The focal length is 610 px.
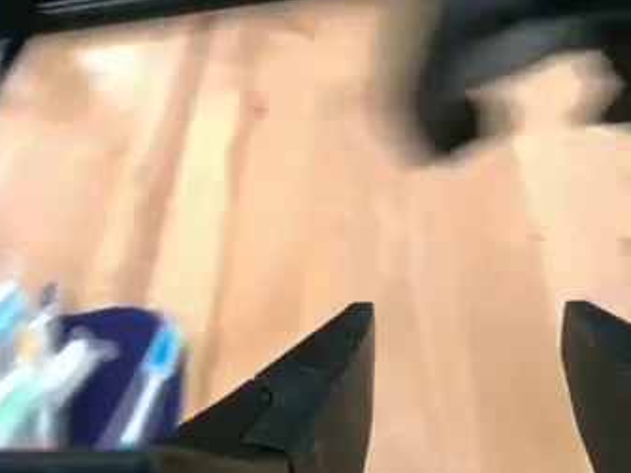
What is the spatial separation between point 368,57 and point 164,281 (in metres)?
0.237

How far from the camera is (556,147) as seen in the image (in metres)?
0.383

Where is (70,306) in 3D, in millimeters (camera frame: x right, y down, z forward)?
(-146, 42, 396)

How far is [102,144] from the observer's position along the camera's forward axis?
0.489 meters

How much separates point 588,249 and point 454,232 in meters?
0.079

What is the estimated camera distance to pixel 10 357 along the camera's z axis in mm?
333

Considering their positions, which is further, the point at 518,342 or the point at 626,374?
the point at 518,342

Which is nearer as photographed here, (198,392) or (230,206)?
(198,392)

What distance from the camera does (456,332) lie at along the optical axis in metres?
0.322

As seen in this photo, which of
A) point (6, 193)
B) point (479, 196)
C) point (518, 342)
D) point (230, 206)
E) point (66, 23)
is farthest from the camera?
point (66, 23)

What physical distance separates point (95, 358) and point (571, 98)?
34.3 centimetres

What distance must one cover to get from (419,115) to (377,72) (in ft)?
1.189

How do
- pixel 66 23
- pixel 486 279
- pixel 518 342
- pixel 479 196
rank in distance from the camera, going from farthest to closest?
pixel 66 23 → pixel 479 196 → pixel 486 279 → pixel 518 342

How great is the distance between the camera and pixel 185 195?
43.5cm

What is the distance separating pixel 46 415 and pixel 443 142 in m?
0.275

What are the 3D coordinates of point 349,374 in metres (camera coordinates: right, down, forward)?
(0.005, 0.018, 0.079)

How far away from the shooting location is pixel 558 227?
13.64 inches

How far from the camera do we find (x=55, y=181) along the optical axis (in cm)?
47.3

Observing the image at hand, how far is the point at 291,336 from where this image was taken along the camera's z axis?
0.345 metres

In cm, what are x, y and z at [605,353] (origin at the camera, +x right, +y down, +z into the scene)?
(4.1, 1.7, 8.1)

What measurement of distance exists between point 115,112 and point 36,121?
67mm

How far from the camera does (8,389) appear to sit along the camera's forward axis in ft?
1.011

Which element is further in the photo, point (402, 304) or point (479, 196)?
point (479, 196)
